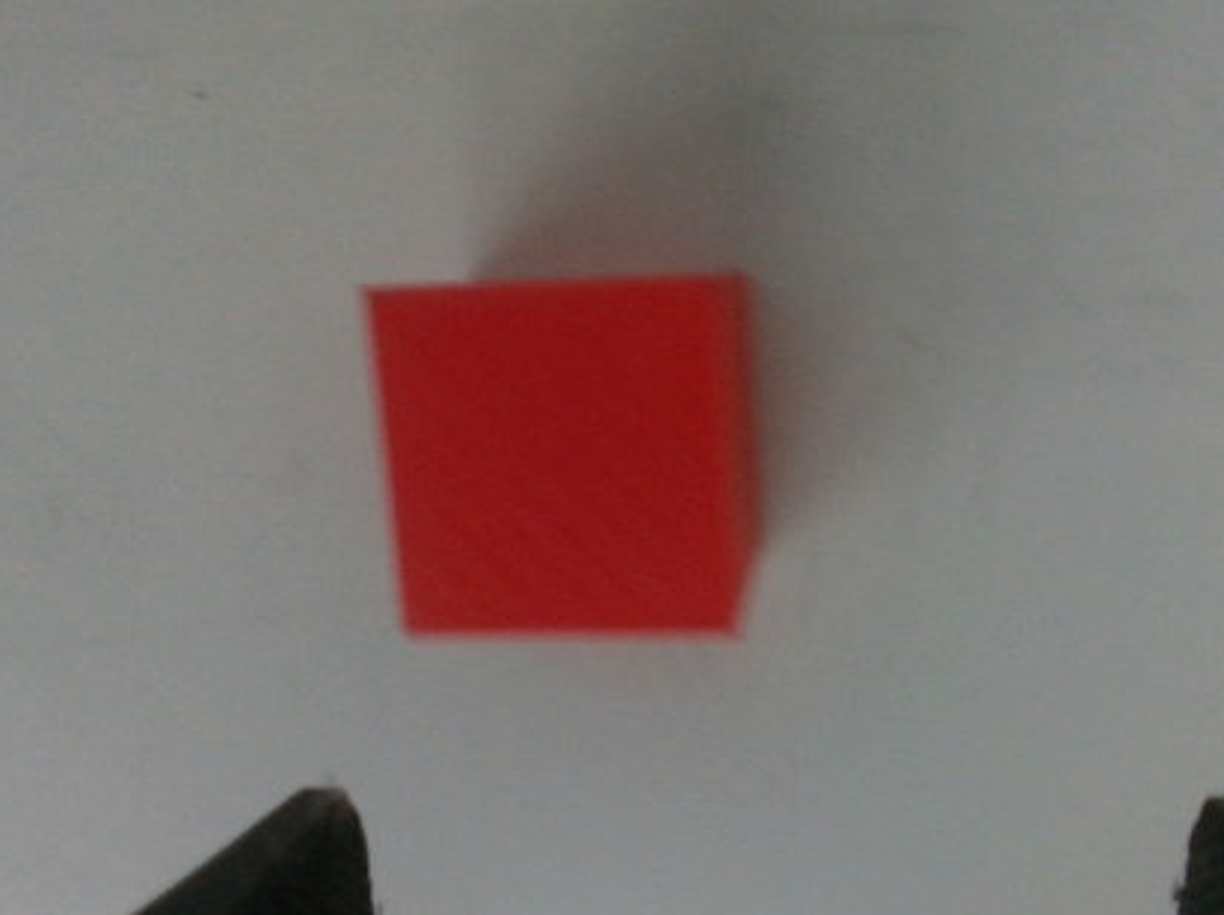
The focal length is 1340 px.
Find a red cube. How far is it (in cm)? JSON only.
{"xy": [558, 454], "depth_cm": 17.9}
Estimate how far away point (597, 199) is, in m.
0.225
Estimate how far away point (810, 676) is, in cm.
23.9
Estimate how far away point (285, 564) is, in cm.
24.4
